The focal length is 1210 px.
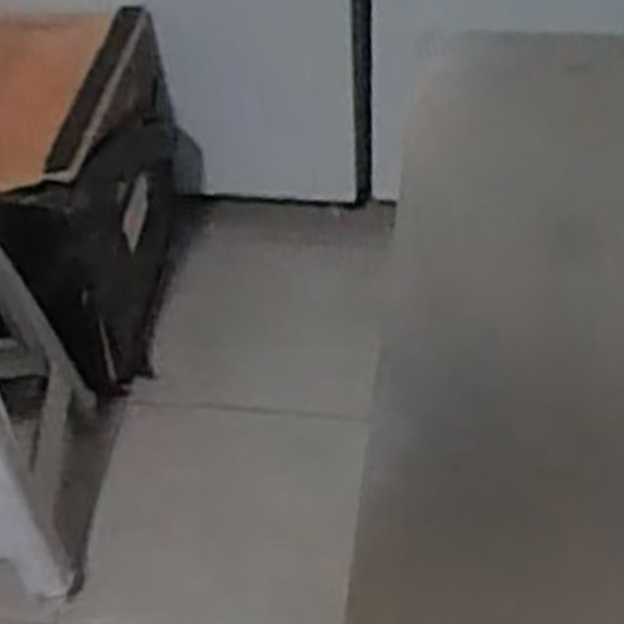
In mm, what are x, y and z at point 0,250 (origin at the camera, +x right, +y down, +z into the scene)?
(-430, -85, 1661)

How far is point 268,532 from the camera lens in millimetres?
1657

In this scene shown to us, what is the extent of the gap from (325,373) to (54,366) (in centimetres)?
41.3

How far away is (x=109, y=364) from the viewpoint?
5.989 feet

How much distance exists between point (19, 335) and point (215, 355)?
1.073ft

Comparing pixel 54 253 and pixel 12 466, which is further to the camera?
pixel 54 253

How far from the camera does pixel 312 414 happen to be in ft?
5.952

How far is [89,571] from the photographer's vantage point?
1.603 meters

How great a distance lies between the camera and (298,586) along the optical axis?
1575mm

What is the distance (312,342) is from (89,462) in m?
0.405

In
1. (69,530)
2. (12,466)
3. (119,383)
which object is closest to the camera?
(12,466)

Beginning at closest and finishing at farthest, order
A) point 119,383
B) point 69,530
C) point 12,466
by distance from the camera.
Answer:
point 12,466, point 69,530, point 119,383

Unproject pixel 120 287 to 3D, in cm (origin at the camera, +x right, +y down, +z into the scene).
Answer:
(-26.8, -3.5, 169.1)

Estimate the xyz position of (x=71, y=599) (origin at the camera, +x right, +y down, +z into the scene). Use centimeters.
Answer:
(-31.9, 38.0, 157.1)

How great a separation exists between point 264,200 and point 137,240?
12.30 inches

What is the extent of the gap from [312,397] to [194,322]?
0.246 metres

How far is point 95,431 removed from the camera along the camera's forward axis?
178.8 centimetres

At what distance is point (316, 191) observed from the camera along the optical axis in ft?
6.795

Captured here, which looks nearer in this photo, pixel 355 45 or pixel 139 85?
pixel 355 45

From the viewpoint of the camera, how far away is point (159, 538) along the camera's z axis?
1659 mm

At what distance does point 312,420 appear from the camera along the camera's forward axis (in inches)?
71.23

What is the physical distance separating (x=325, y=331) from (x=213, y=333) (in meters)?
0.181

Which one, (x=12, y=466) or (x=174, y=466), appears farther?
(x=174, y=466)
